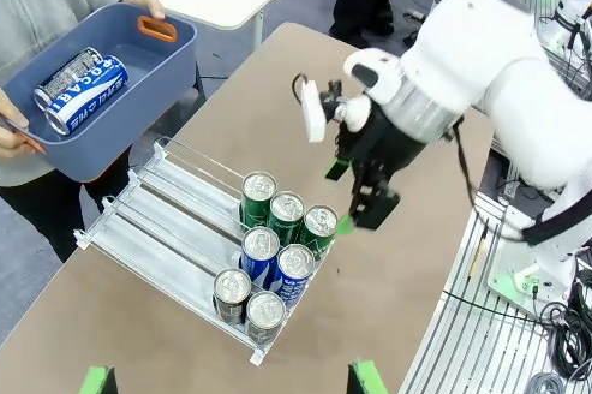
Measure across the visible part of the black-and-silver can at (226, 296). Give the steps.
Actual size ≈ 4.7 cm
Opposite edges: (214, 296), (249, 296)
Size in pixels = 249 - 214 = 35 px
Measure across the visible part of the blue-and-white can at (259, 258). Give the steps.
Actual size ≈ 4.8 cm
Opposite edges: (241, 258), (275, 258)
Size in pixels = 275 - 241 = 34 px
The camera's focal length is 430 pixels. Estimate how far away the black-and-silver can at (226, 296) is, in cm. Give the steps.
Depth = focal length × actual size / size in pixels = 430 × 4.7 / 35 = 57.7 cm
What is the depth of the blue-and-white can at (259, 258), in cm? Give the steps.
Depth = focal length × actual size / size in pixels = 430 × 4.8 / 34 = 60.7 cm
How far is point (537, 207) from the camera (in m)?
1.829
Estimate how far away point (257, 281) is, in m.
0.648
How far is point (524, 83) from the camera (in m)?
0.337
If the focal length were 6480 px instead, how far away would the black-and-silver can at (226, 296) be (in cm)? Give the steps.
Depth = focal length × actual size / size in pixels = 6480 × 4.7 / 35 = 870.2 cm
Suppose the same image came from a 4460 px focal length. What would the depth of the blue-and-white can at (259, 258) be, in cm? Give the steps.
Depth = focal length × actual size / size in pixels = 4460 × 4.8 / 34 = 629.6 cm
